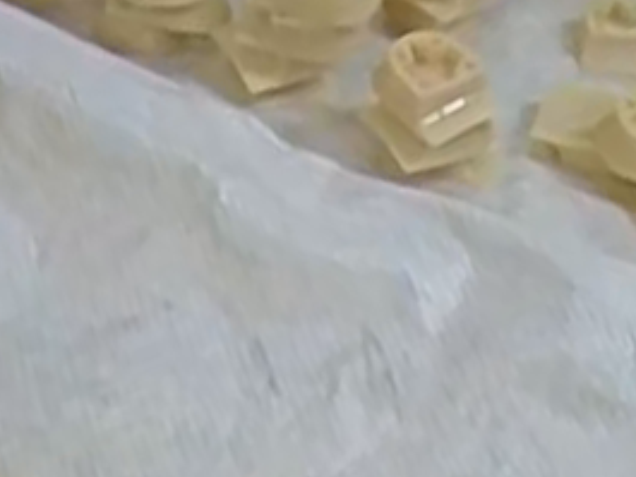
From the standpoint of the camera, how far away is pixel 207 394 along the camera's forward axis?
0.499 m

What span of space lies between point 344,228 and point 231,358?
0.058 m

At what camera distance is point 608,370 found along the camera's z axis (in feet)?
1.633

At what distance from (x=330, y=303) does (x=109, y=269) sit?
0.235 ft

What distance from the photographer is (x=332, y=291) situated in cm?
52.0

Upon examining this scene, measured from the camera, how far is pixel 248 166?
1.756 ft

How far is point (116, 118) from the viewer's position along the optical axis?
0.543 metres

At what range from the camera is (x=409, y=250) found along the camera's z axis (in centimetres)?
52.8

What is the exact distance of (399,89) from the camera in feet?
1.891

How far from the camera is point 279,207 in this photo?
0.531 metres

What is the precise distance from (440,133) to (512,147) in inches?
1.95

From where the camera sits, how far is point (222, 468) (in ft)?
1.564

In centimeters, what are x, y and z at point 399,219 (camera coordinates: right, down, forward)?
(2.7, -0.6, 53.5)

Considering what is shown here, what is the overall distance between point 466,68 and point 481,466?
0.160 metres

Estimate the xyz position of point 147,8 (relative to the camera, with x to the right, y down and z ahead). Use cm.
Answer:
(-6.5, -8.8, 61.2)

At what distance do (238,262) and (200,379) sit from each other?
0.139 feet

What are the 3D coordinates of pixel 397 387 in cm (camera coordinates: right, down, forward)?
(2.5, 4.6, 50.2)

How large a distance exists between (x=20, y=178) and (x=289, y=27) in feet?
0.386
